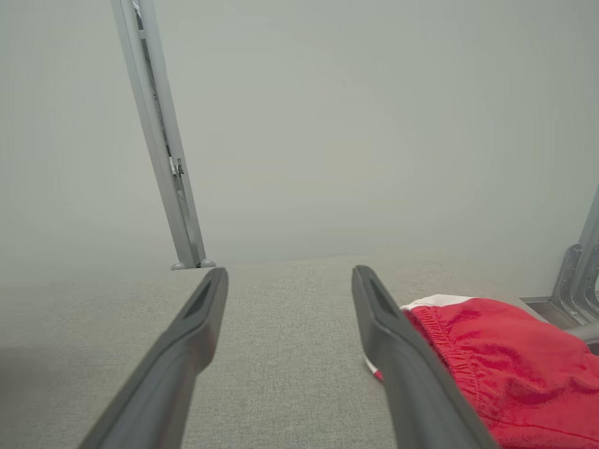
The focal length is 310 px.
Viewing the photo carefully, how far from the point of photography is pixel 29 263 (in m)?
0.76

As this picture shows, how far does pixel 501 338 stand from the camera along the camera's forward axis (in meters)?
0.23

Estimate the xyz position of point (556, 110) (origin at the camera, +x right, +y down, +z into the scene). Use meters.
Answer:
(0.534, -0.238, 0.663)

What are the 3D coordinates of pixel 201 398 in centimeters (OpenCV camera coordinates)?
(-8.5, 15.0, 24.8)

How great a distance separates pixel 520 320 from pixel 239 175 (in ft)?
1.96

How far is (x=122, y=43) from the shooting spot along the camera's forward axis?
1.992 feet

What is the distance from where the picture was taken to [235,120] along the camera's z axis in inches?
26.52

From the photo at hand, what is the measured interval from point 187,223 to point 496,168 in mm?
732

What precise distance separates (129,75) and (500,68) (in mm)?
742

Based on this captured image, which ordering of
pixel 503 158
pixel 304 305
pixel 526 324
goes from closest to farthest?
pixel 526 324 < pixel 304 305 < pixel 503 158

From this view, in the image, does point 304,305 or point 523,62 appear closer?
point 304,305

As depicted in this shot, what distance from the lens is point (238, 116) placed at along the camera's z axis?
672 mm

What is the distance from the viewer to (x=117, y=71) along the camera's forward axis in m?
0.62

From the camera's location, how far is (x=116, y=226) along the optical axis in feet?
2.42

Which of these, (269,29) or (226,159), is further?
(226,159)

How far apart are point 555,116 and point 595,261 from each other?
15.54 inches

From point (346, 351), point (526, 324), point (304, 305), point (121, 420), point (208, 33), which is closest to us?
point (121, 420)

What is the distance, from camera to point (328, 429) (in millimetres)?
223

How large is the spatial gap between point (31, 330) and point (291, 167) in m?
0.54

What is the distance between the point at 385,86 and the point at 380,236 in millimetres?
334

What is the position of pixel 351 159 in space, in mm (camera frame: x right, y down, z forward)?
(114, -144, 705)

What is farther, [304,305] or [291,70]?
[291,70]

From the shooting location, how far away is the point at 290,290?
407mm
